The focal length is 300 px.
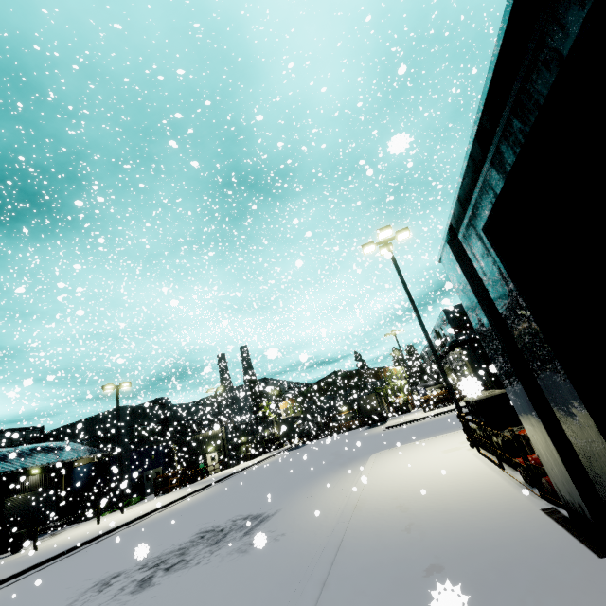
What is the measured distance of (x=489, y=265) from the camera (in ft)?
15.8

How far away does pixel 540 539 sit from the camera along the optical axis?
14.9 ft

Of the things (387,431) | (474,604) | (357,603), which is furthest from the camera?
(387,431)

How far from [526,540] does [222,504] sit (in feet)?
53.3

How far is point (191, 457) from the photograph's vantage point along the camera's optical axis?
39594 mm

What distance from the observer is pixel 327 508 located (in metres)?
10.2

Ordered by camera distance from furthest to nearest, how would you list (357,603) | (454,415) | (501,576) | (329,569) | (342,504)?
(454,415) > (342,504) > (329,569) > (357,603) > (501,576)

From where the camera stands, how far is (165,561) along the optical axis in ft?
31.5

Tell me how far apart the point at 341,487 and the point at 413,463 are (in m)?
3.16

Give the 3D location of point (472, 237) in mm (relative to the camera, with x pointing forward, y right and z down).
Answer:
(5023, 2818, -1091)

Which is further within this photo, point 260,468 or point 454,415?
point 260,468

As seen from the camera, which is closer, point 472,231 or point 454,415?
point 472,231

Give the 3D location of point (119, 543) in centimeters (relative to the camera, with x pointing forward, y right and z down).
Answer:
(1423, -861, 1132)

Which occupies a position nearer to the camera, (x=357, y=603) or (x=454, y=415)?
(x=357, y=603)

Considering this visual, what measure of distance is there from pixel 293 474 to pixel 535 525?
17.1 m

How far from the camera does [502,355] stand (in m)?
5.08

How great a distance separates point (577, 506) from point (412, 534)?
286cm

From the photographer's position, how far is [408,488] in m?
8.88

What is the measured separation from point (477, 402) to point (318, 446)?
29713 mm

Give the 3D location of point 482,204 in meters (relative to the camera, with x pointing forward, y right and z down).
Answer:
(4.32, 2.56, -1.40)

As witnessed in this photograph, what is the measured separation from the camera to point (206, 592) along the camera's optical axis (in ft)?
21.9

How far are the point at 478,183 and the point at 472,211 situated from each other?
57 centimetres

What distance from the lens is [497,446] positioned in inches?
339
